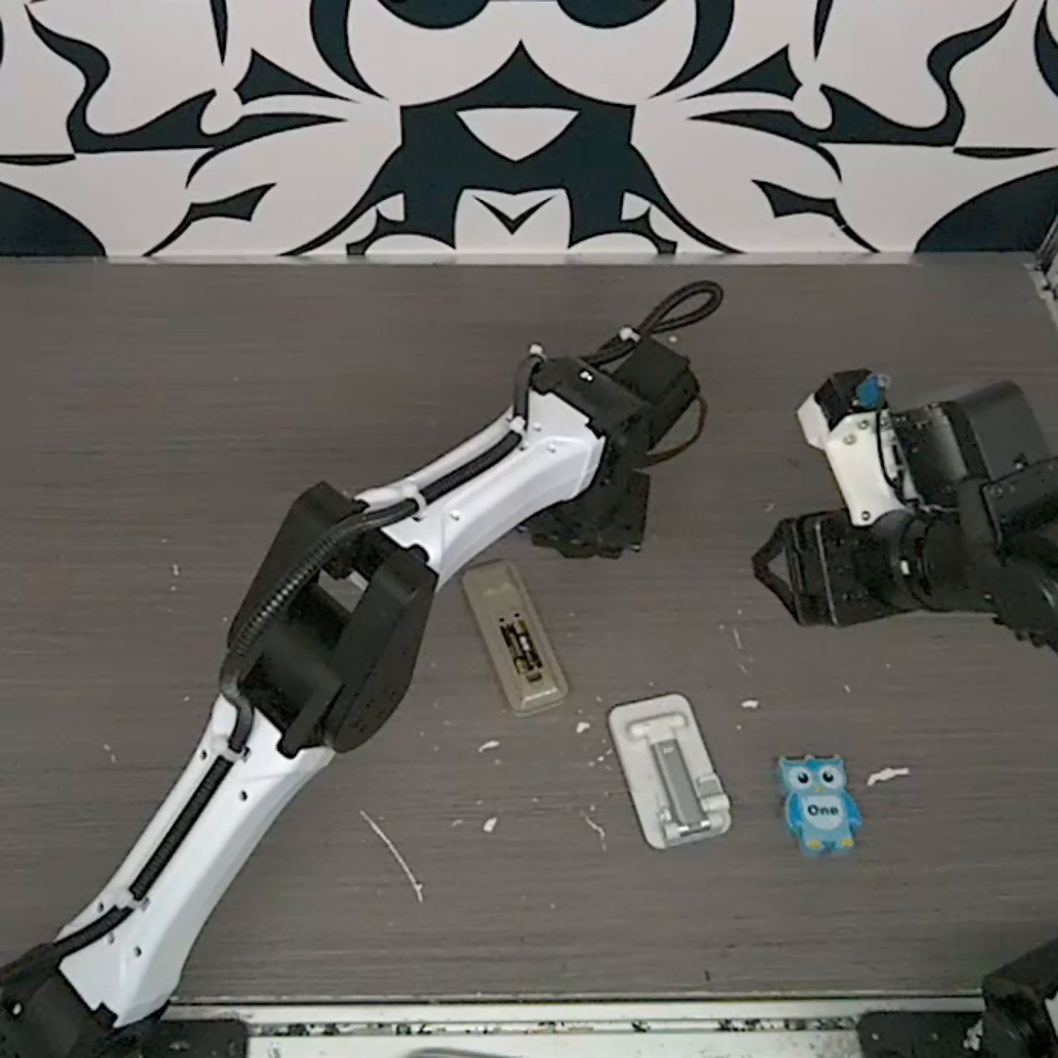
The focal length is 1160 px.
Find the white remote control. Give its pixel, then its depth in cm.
(530, 670), 91.9 cm
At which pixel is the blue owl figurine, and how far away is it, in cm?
(819, 808), 84.9 cm
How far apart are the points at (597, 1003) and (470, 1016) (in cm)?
8.7
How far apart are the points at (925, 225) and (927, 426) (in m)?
0.729
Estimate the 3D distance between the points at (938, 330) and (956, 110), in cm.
23.0
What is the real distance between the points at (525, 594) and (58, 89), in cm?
65.2
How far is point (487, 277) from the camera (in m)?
1.250
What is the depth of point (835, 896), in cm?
83.4
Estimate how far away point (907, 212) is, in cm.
122.9
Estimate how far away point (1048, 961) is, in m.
0.686
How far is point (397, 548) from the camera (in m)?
0.619
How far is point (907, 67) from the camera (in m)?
1.105
